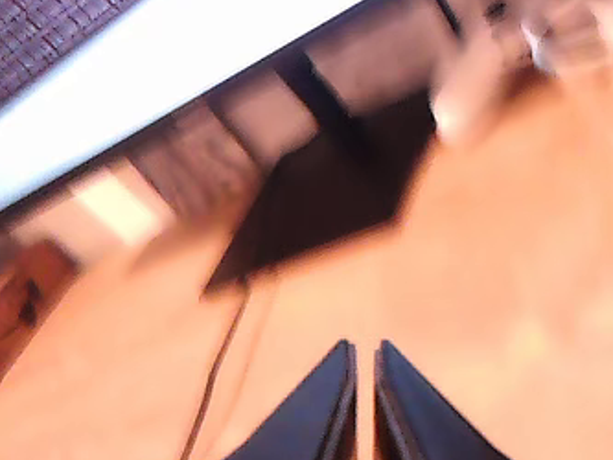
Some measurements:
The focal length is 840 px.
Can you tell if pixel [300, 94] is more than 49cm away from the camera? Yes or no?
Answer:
Yes
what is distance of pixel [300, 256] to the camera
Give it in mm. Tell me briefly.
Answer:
Measured from the camera, pixel [300, 256] is 547mm away.
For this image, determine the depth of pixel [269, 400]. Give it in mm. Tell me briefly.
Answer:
Pixel [269, 400] appears at a camera distance of 450mm.
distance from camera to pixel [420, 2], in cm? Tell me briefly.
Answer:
Pixel [420, 2] is at a depth of 60.8cm.
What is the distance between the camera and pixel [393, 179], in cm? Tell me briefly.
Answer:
Pixel [393, 179] is at a depth of 53.8cm.
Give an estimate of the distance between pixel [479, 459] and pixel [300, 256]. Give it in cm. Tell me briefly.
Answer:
Going straight from pixel [479, 459] to pixel [300, 256] covers 45.5cm.
